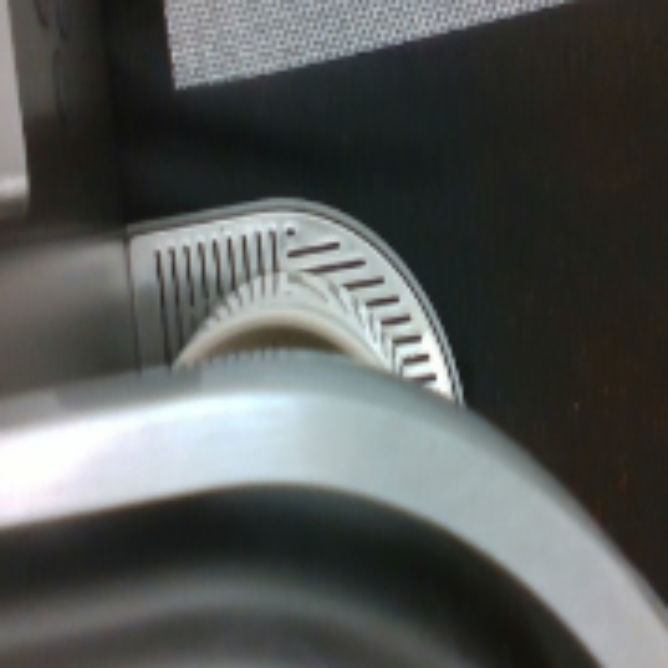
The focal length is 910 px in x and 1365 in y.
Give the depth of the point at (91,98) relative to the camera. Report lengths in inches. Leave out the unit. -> 13.2
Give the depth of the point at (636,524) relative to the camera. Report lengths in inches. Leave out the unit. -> 15.6
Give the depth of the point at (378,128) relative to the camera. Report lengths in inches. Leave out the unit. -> 15.1
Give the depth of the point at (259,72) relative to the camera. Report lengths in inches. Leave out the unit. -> 15.0
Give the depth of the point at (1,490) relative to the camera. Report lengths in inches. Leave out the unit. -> 3.9
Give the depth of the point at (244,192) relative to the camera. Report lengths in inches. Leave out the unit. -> 15.0
